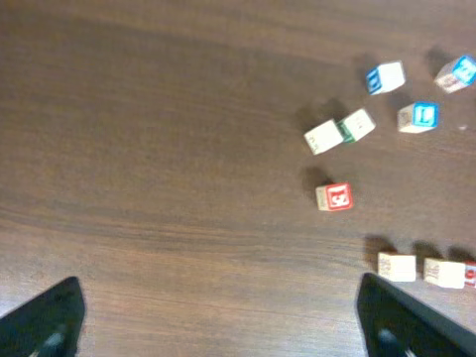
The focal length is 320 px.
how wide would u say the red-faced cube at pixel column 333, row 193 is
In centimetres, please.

Approximately 4.0 centimetres.

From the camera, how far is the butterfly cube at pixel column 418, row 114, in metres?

Depth: 0.409 metres.

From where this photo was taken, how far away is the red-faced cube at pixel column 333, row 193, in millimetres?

The depth is 392 millimetres.

